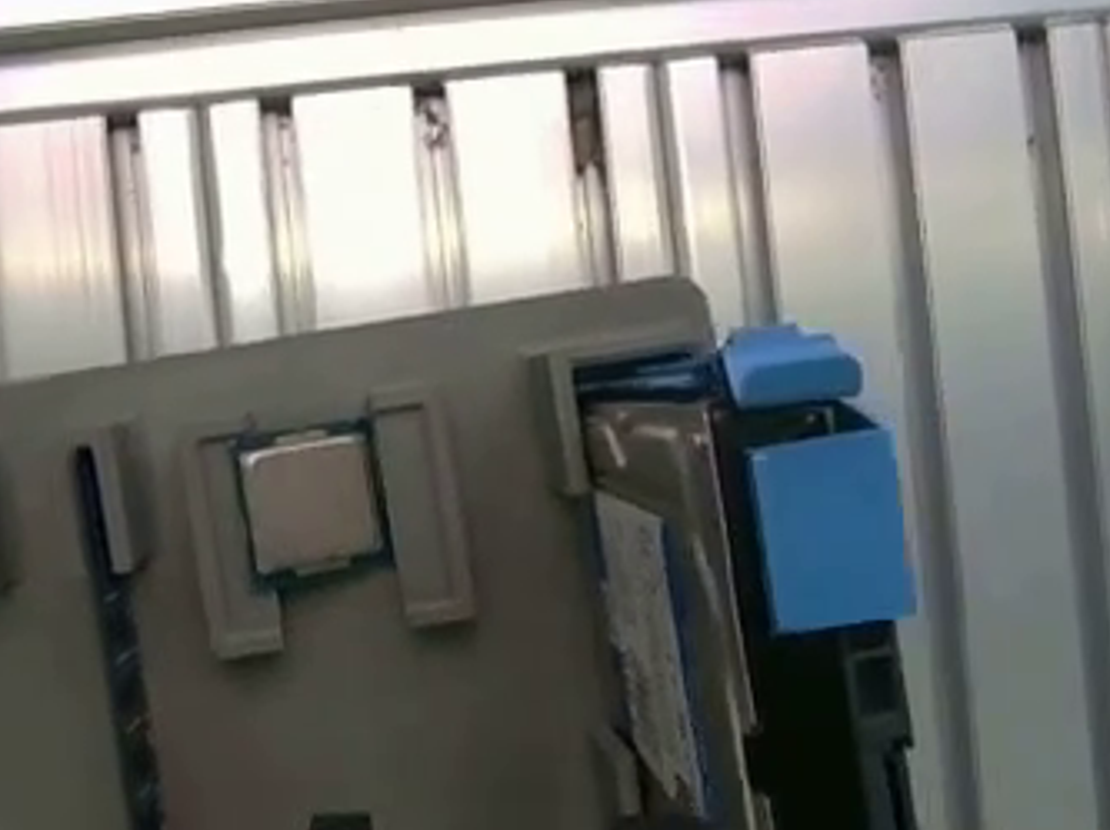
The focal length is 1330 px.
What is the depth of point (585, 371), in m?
0.304
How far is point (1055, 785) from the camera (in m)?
0.343
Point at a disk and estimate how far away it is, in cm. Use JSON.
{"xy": [668, 588], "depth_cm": 22.7}
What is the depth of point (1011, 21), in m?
0.348
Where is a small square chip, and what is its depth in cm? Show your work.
Location: (305, 508)
Edges: (301, 436), (320, 571)
Apparent size = √((320 − 301)² + (571 − 436)²) = 136 px
True size ≈ 3.3 cm
Depth = focal length × true size / apparent size = 1330 × 3.3 / 136 = 32.3 cm
